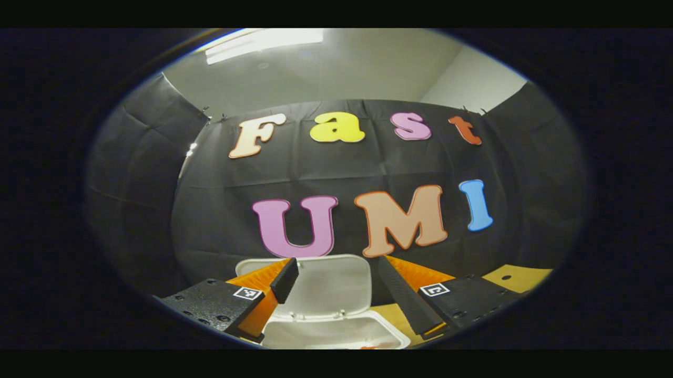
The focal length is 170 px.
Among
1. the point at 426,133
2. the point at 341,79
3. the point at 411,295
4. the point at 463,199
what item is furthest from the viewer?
the point at 341,79

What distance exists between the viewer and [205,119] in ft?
2.186

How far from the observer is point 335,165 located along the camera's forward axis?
0.590 meters

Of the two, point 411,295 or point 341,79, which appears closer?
point 411,295

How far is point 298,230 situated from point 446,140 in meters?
0.751

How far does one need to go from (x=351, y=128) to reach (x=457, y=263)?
2.655 ft

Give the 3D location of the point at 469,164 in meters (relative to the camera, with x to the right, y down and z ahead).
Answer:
(0.595, -0.137, 0.551)

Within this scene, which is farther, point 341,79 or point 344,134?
point 341,79

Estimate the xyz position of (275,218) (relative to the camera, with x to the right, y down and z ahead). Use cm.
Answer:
(-21.6, 10.9, 54.9)

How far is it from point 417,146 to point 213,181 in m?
0.890

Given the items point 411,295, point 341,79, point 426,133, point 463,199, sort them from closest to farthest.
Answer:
point 411,295 < point 463,199 < point 426,133 < point 341,79

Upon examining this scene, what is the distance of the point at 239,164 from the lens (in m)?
0.598

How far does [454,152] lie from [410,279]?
2.346ft

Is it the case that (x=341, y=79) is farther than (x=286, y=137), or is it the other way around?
(x=341, y=79)

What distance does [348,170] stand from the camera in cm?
58.1

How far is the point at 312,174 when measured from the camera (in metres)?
0.581

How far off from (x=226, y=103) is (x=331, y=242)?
2016 mm

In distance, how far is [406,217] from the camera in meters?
0.535

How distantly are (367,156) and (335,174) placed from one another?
145 mm

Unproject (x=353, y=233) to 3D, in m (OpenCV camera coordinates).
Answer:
(0.056, 0.161, 0.536)

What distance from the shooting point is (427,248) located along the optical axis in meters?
0.521

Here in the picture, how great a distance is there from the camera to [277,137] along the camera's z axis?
636 mm

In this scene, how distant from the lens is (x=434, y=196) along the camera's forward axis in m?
0.541
